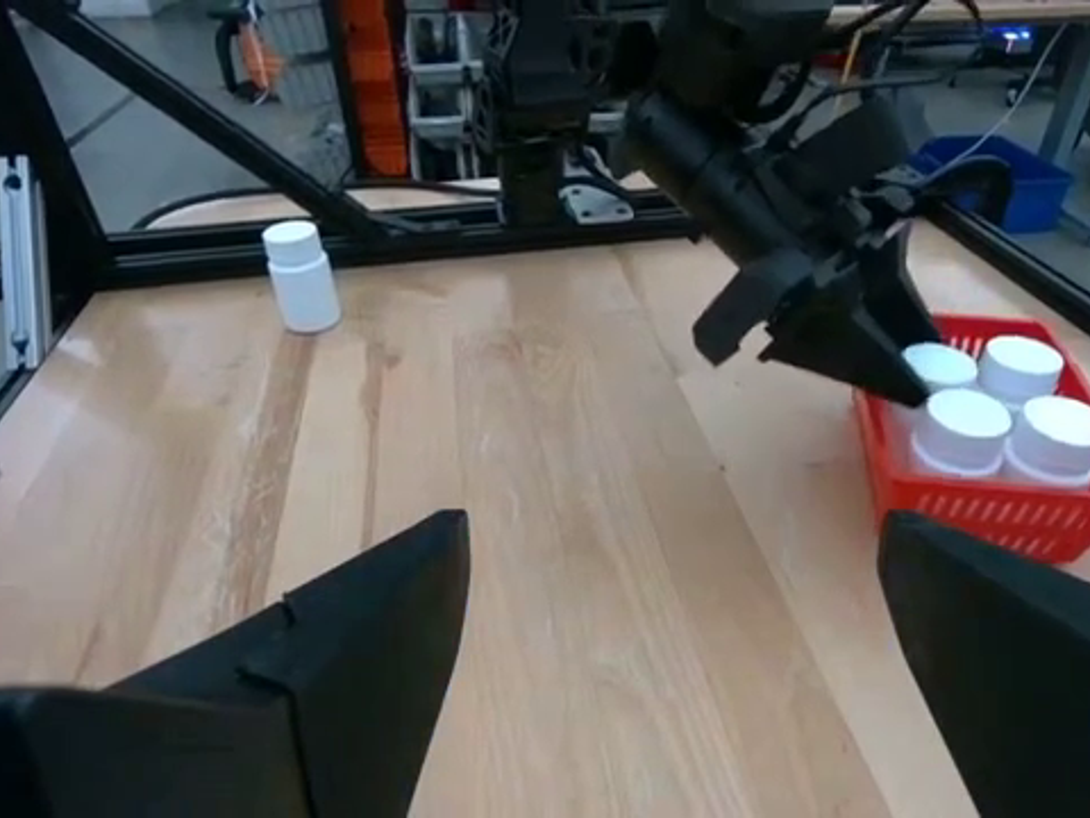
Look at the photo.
Q1. Someone behind the camera is looking at the small white cylinder at <303, 273>. Which way should they turn their head to see the bottle at <1063, 432>, left or right?
A1. right

Q2. In a per-half count of items, which half's total, right or left, does the small white cylinder at <303, 273> not add to?
A2. right

Q3. Would you be wrong to say the bottle at <1063, 432> is in neither the centre nor the left of the picture?
A3. no

